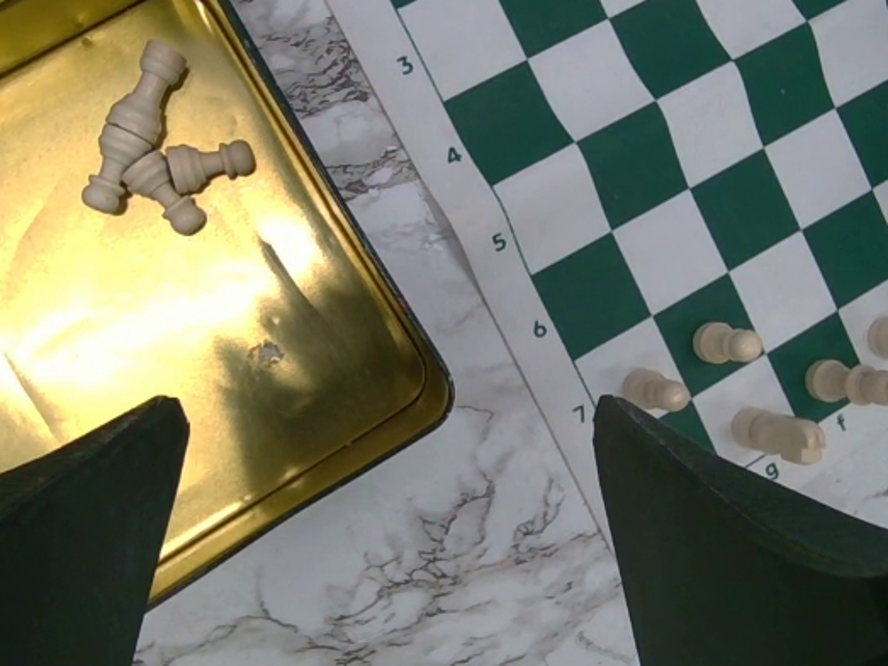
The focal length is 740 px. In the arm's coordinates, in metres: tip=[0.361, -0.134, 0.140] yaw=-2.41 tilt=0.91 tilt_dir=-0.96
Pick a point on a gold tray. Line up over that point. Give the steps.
Gold tray: at (38, 310)
Where the gripper would land: (347, 383)
Error right in the picture ~ -0.105 m
Error up in the picture ~ 0.025 m
Picture right, in the arm's axes = (cos(yaw), sin(yaw)) = (cos(-2.41), sin(-2.41)) = (-0.744, -0.668)
Picture up, in the arm's axes = (-sin(yaw), cos(yaw)) = (0.668, -0.744)
Move = error right * picture right + error up * picture up = -0.105 * (-0.744, -0.668) + 0.025 * (0.668, -0.744) = (0.095, 0.052) m
Goal = tip + move = (0.361, -0.134) + (0.095, 0.052) = (0.456, -0.082) m
Length of the move = sqrt(0.095**2 + 0.052**2) = 0.108 m
Lined up before the move (within 0.02 m)? 0.108 >= 0.02, so no
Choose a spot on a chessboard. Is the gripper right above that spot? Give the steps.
Chessboard: at (724, 97)
Where the gripper would land: (347, 383)
Error right in the picture ~ 0.147 m
Error up in the picture ~ 0.111 m
Picture right, in the arm's axes = (cos(yaw), sin(yaw)) = (cos(-2.41), sin(-2.41)) = (-0.744, -0.668)
Picture up, in the arm's axes = (-sin(yaw), cos(yaw)) = (0.668, -0.744)
Move = error right * picture right + error up * picture up = 0.147 * (-0.744, -0.668) + 0.111 * (0.668, -0.744) = (-0.035, -0.181) m
Goal = tip + move = (0.361, -0.134) + (-0.035, -0.181) = (0.326, -0.315) m
Length of the move = sqrt((-0.035)**2 + (-0.181)**2) = 0.184 m
Lined up (within 0.02 m)? 0.184 >= 0.02, so no
